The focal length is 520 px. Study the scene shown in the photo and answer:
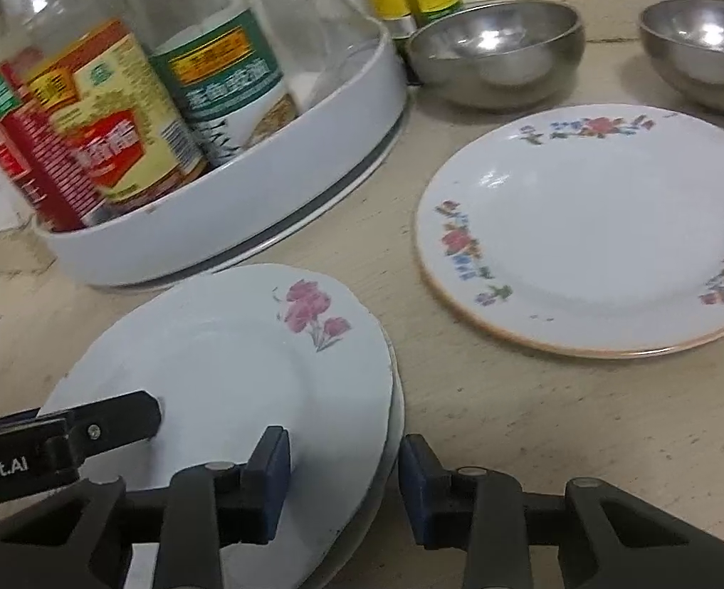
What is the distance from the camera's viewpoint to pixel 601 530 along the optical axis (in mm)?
70

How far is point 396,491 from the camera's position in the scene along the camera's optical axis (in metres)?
0.160

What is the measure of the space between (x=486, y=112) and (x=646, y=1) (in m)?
0.180

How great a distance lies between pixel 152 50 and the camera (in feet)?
0.842

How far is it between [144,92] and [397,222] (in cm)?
15.0

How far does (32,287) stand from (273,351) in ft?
1.099

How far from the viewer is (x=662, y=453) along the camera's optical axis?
0.157m

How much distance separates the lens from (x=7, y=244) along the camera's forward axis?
431 mm

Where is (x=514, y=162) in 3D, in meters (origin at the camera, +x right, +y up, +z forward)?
(0.079, 0.069, 0.271)

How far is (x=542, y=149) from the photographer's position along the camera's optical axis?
10.71 inches

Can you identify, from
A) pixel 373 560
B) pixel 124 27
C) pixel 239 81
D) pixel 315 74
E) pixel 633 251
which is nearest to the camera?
pixel 373 560

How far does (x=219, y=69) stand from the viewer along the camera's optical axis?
262 millimetres

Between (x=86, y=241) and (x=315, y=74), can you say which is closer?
(x=86, y=241)

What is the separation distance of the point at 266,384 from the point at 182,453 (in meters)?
0.040

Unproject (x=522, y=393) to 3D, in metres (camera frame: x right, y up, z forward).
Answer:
(0.060, -0.036, 0.193)

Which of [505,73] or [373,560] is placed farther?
[505,73]

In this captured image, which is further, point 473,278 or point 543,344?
point 473,278

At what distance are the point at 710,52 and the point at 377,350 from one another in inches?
9.01

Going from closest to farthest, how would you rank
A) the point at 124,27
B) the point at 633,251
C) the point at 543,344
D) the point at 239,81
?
the point at 543,344 → the point at 633,251 → the point at 124,27 → the point at 239,81

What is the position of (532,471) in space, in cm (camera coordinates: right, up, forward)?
(5.7, -5.9, 17.0)

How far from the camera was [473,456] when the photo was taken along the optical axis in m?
0.183

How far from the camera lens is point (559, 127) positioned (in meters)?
0.278

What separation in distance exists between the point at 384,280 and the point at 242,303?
72mm
